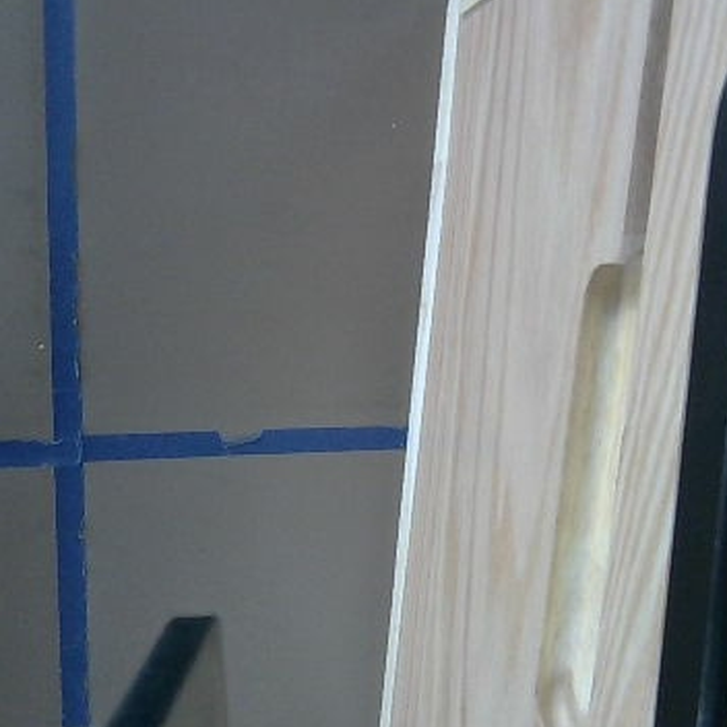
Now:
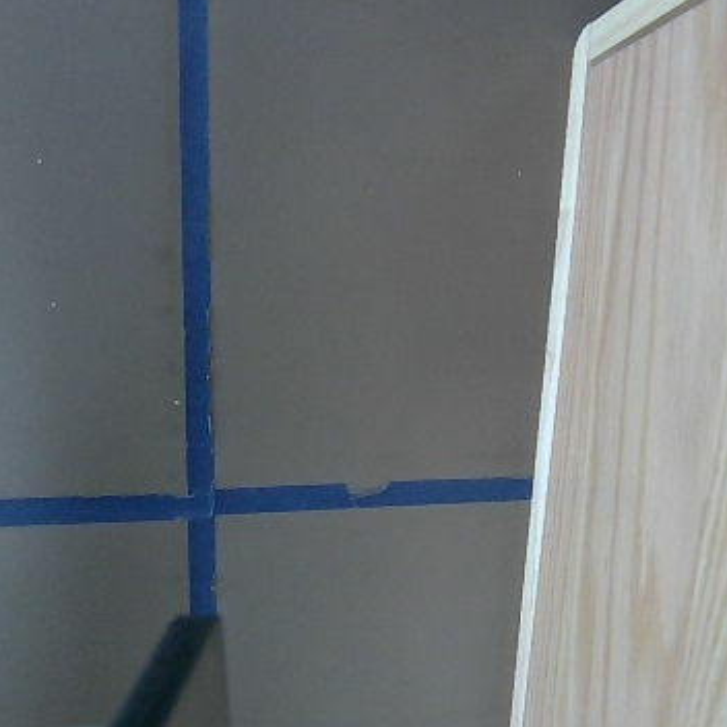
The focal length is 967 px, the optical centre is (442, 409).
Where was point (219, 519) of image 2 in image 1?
[88, 466]
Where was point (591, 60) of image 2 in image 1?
[463, 14]
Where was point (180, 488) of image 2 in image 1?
[46, 434]
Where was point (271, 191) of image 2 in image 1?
[140, 133]
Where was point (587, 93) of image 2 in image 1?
[458, 46]
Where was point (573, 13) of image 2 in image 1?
out of view
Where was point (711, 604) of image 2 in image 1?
[557, 530]
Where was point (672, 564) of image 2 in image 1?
[524, 497]
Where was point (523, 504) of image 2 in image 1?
[398, 453]
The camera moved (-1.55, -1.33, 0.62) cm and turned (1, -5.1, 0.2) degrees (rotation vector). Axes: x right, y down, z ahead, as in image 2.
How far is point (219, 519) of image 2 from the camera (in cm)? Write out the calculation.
Match in image 1: (88, 466)
Lens distortion: small
With the camera's turn undone = (88, 466) rotated by (-1, 5.1, -0.2) degrees = (183, 482)
Shift in y = 482 − 519 = -37 px
Pixels from centre = 482 − 409 = 73 px
Depth = (focal length × move down − pixels from centre × move ahead) ÷ shift = (967 × (-1.33) − 73 × 0.62) ÷ (-37) = (-1286.11 − 45.26) ÷ (-37) = -1331.37 ÷ (-37) = 36.0 cm
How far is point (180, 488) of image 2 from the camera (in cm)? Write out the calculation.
Match in image 1: (46, 434)
Lens distortion: small
With the camera's turn undone = (46, 434) rotated by (-1, 5.1, -0.2) degrees = (143, 451)
Shift in x = 143 − 180 = -37 px
Pixels from centre = 143 − 442 = -299 px
Depth = (focal length × move right − pixels from centre × move ahead) ÷ shift = (967 × (-1.55) − (-299) × 0.62) ÷ (-37) = (-1498.85 − (-185.38)) ÷ (-37) = -1313.47 ÷ (-37) = 35.5 cm
